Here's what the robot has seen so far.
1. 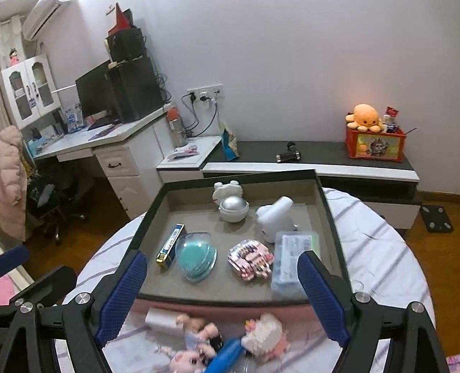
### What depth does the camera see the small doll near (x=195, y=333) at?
about 18.7 cm

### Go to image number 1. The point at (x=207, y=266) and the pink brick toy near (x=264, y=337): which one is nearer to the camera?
the pink brick toy near (x=264, y=337)

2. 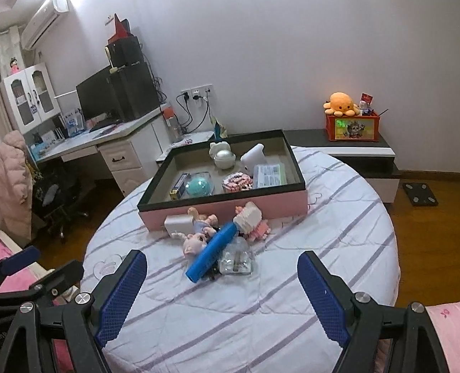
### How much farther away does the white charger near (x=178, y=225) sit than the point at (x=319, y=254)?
about 7.0 cm

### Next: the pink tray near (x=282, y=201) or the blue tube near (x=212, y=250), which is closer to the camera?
the blue tube

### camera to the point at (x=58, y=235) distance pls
about 164.8 cm

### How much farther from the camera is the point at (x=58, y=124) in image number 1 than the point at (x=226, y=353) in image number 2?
163.5 cm

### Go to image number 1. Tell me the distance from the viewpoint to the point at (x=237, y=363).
about 16.6 cm

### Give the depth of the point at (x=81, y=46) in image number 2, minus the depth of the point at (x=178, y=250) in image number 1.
107.8 cm

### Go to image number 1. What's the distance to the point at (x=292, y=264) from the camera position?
about 23.9 cm

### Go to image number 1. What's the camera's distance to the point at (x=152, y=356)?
about 19.1 cm

